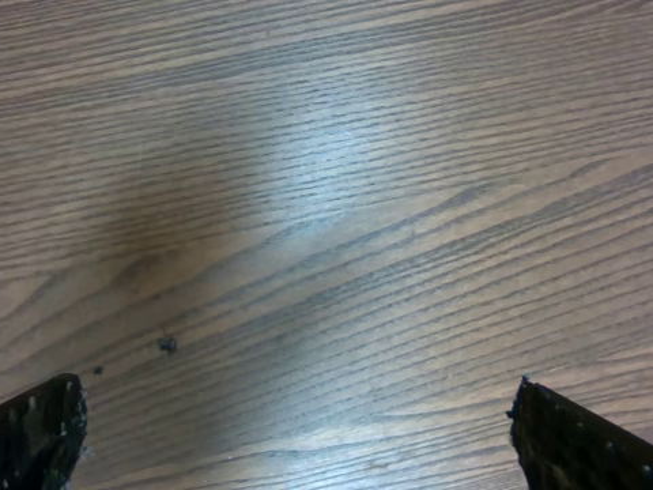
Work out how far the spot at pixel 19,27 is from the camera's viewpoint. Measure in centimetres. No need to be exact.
21
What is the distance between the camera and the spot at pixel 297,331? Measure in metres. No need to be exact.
0.25
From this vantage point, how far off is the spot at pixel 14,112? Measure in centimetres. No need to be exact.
21
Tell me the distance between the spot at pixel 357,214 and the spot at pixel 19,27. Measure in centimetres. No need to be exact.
19
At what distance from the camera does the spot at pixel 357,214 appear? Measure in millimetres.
245
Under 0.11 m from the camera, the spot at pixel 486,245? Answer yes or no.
no
